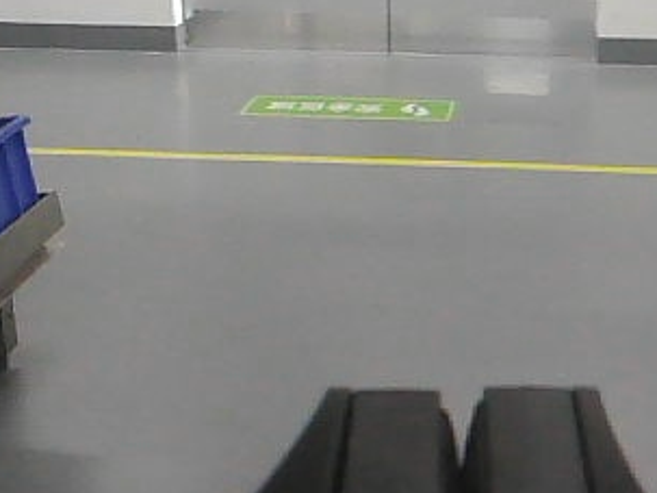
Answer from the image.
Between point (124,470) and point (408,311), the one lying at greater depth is point (408,311).
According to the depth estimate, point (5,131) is 1.84 metres from the camera.
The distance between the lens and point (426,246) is 2.55 metres.
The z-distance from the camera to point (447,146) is 3.28 metres.
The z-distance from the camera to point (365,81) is 4.09 metres.
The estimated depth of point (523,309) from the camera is 2.21 metres.
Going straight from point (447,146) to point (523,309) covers 1.16 metres.
